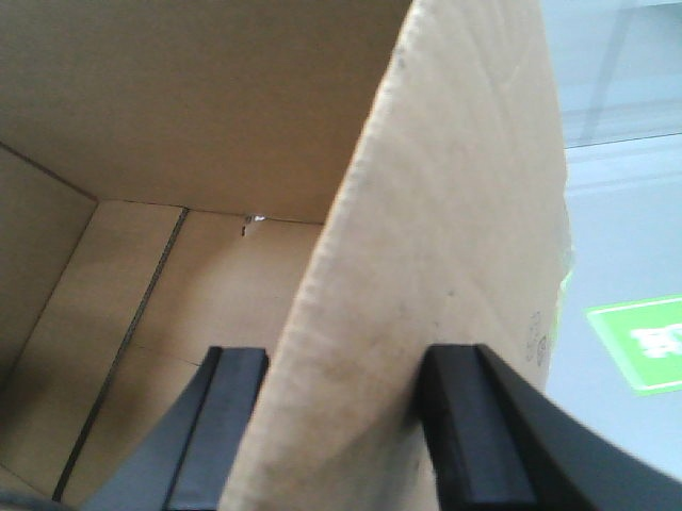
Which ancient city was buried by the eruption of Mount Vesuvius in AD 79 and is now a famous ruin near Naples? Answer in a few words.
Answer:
The Roman city of Pompeii
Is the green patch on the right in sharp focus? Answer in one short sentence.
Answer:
No, it looks blurry.
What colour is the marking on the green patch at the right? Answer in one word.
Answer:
White
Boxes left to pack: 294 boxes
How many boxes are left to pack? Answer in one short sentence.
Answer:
There are 294 boxes left to pack.
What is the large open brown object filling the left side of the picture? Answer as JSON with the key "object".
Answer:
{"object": "cardboard box"}
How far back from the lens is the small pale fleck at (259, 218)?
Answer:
The camera is 0.392 meters from the small pale fleck at (259, 218).
